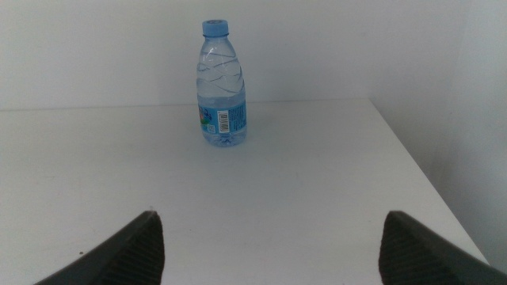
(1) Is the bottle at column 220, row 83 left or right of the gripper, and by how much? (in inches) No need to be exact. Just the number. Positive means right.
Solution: -2
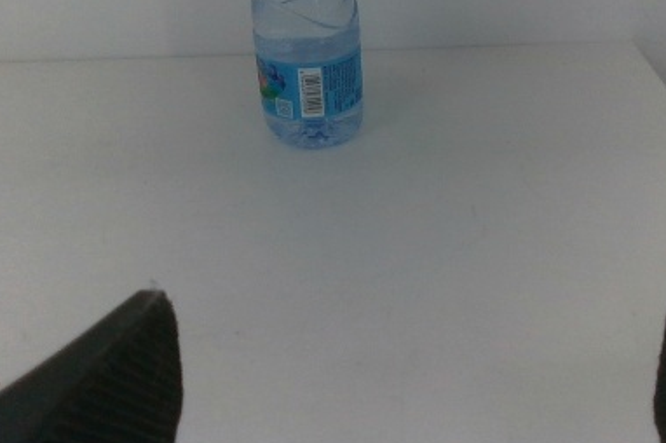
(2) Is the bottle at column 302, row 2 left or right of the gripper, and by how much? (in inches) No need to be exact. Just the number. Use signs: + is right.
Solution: -2
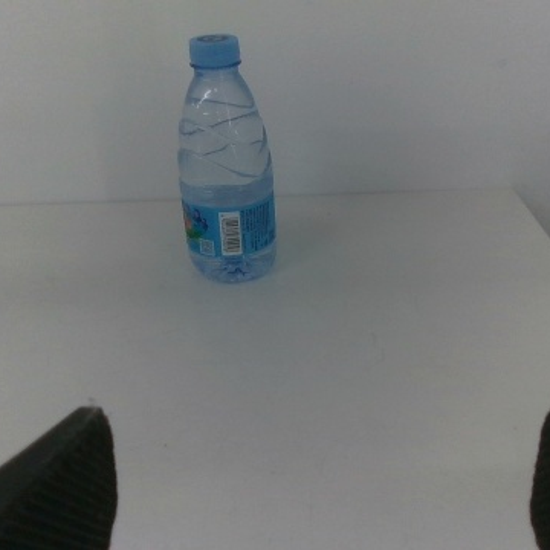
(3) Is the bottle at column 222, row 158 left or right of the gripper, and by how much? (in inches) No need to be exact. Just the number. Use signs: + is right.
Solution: -2
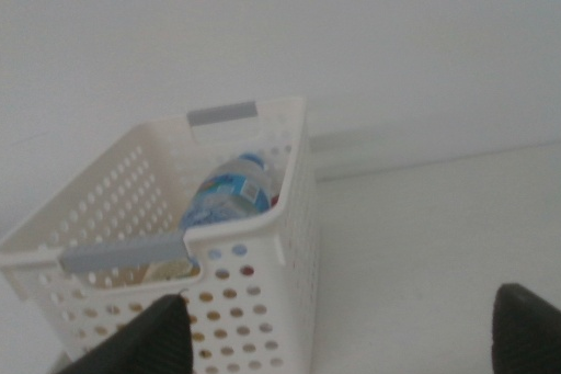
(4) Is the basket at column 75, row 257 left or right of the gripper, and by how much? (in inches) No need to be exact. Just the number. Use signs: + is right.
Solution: -6
